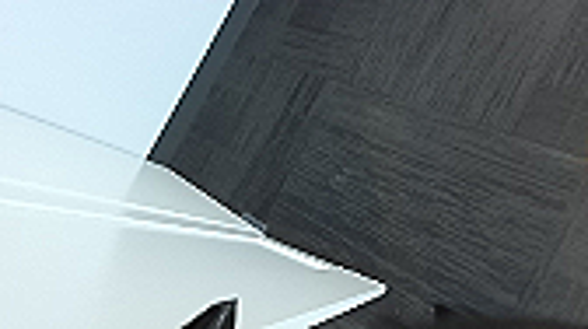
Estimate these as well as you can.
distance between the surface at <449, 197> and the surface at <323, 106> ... 44.9 cm
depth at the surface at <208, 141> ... 115.3 cm
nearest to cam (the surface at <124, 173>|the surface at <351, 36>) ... the surface at <124, 173>
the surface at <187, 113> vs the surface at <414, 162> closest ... the surface at <414, 162>
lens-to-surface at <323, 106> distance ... 97.4 cm
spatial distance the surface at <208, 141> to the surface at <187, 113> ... 17.3 cm
